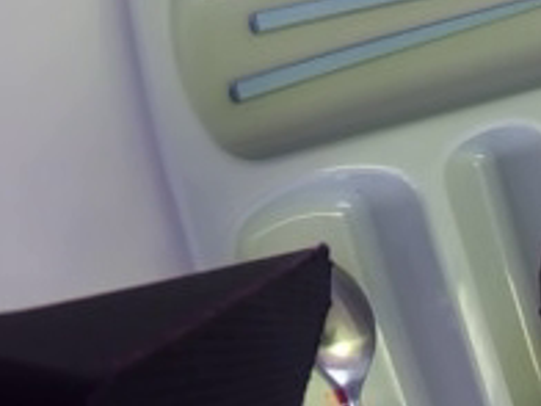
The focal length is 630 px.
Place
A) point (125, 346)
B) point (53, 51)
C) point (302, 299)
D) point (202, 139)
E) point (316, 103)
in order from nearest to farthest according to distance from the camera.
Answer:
point (125, 346) < point (302, 299) < point (202, 139) < point (53, 51) < point (316, 103)

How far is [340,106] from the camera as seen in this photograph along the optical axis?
0.22 m

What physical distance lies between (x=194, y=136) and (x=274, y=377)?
8.5cm

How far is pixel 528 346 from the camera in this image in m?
0.22

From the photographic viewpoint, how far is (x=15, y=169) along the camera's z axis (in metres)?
0.19

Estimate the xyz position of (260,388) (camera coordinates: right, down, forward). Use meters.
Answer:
(-0.003, 0.030, 0.100)

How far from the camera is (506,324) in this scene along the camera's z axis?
21.9 cm

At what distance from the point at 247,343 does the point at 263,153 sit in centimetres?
12.1

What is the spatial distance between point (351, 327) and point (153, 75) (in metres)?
0.10

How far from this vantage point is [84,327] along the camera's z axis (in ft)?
0.24

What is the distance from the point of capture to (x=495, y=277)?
21.9 centimetres

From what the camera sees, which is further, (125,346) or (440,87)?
(440,87)

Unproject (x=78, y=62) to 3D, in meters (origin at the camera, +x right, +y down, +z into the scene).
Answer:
(-0.065, -0.043, 0.198)

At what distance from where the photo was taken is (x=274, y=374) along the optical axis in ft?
0.35

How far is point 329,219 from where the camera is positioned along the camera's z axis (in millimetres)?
211

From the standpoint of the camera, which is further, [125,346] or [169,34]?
[169,34]

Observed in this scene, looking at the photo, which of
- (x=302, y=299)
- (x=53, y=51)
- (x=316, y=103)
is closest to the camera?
(x=302, y=299)

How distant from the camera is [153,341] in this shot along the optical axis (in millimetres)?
71

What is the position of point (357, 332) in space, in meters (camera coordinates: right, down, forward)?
(0.027, 0.043, 0.205)

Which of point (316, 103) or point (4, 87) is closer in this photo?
point (4, 87)

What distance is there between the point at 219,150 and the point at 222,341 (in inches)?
3.78

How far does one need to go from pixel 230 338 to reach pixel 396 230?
0.12 m

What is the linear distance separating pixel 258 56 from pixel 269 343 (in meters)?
0.13
